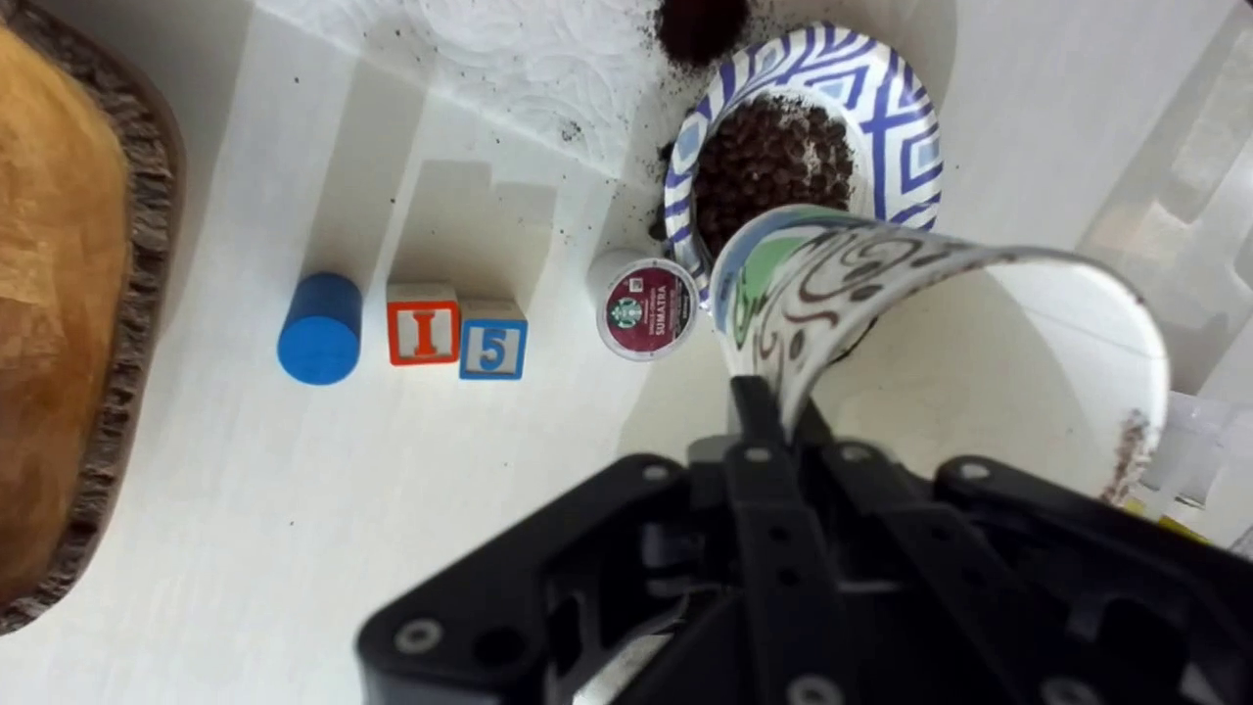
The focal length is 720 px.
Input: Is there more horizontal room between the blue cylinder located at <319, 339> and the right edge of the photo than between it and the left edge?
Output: Yes.
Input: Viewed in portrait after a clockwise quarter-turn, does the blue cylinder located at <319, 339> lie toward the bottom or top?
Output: Top.
